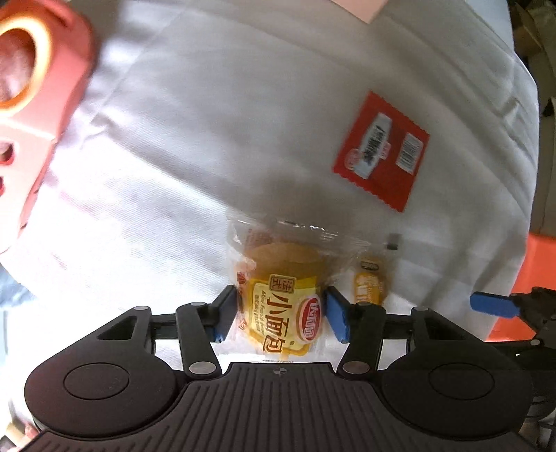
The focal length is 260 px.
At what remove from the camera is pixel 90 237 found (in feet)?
0.49

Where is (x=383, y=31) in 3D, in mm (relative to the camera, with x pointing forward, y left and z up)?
(162, -90, 170)

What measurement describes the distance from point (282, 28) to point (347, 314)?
7.71 inches

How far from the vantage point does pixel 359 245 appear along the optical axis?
171mm

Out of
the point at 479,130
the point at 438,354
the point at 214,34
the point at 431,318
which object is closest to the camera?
the point at 438,354

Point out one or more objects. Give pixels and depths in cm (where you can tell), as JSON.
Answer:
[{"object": "coral-pink basket", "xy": [38, 90]}, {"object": "bread packet", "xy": [283, 296], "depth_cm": 12.4}, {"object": "white cloth", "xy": [215, 115], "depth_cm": 15.5}]

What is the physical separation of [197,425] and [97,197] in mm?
165

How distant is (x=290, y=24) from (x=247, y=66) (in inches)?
2.15

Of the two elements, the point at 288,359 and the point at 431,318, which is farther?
the point at 288,359

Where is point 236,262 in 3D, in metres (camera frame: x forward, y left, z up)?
(0.140, 0.023, -0.018)

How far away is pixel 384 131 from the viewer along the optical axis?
0.17 m

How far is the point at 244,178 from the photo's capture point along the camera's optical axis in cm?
16.0

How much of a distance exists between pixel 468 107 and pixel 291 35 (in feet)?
0.56

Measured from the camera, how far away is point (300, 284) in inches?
4.92

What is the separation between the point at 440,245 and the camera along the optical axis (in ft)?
0.59

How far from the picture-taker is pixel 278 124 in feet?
0.53

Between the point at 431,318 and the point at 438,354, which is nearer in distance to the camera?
the point at 438,354

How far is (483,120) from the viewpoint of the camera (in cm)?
17.9
